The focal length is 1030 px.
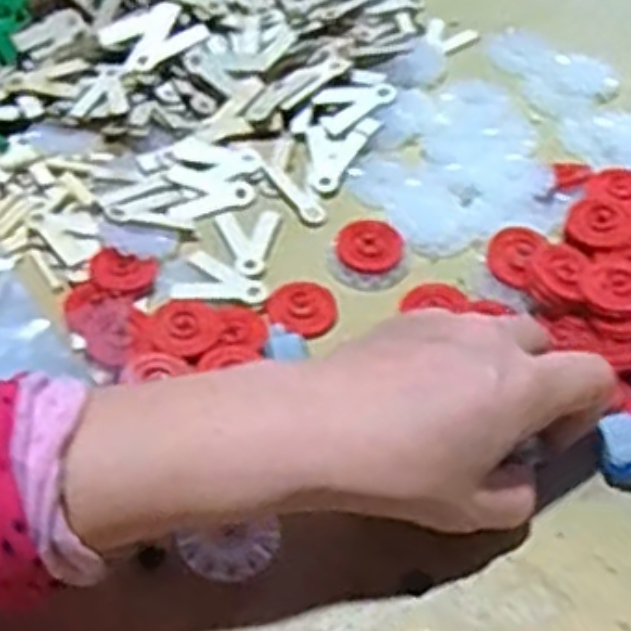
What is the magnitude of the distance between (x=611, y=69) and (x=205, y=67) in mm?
240

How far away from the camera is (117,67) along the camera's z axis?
1.850ft

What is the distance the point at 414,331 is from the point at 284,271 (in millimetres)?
137

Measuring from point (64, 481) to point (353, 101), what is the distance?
0.32m

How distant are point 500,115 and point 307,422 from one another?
293mm

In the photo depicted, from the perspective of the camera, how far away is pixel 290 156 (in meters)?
0.55

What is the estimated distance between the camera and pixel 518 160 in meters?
0.54

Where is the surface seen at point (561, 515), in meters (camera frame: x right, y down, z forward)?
(0.099, 0.080, 0.421)

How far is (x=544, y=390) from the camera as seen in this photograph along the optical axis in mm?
374

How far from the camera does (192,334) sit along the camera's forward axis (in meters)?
0.46

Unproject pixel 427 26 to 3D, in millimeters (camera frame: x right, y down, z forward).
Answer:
(68, -175, 630)

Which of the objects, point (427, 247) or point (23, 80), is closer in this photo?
point (427, 247)

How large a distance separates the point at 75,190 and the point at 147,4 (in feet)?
0.41

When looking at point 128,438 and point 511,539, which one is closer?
point 128,438

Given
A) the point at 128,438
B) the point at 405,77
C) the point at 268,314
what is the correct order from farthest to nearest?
the point at 405,77, the point at 268,314, the point at 128,438

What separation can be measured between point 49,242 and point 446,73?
253 mm

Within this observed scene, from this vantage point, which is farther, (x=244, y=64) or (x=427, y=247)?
(x=244, y=64)

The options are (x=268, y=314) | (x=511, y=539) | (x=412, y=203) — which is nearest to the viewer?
(x=511, y=539)

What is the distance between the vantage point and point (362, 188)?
536 mm

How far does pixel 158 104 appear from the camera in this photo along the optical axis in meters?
0.56

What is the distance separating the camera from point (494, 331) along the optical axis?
0.38 meters

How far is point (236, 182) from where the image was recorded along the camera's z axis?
0.53 meters

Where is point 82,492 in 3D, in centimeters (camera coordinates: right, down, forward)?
(-7.2, 5.5, 31.6)
